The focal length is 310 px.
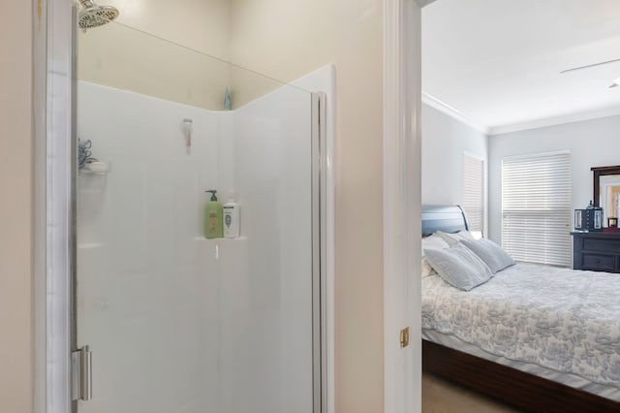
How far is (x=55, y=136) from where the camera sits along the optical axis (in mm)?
619

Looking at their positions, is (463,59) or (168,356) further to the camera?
(463,59)

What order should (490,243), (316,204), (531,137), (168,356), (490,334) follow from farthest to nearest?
1. (531,137)
2. (490,243)
3. (490,334)
4. (168,356)
5. (316,204)

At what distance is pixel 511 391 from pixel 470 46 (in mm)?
2478

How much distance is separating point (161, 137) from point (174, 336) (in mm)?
1044

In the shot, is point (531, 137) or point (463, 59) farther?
point (531, 137)

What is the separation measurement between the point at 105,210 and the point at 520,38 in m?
2.91

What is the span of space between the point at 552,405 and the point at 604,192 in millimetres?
3402

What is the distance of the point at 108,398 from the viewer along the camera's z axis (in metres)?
1.36

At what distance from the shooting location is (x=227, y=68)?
6.13 feet

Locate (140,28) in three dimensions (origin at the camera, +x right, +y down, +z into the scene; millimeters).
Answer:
(-870, -915, 1584)

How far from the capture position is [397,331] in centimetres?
96

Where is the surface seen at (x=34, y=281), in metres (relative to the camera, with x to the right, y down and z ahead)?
(-0.52, 0.14, 0.58)

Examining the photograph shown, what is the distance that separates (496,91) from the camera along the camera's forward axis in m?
3.34

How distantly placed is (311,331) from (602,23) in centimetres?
278

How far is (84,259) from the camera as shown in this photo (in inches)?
39.9

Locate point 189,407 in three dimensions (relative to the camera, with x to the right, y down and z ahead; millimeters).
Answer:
(-646, 1077, 1648)

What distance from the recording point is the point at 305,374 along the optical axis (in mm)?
1266

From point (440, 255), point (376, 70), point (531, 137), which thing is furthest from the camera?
point (531, 137)

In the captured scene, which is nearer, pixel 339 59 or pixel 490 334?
pixel 339 59

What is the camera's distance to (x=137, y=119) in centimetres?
152

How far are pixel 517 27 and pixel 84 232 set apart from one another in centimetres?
281

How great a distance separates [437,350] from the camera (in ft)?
7.64
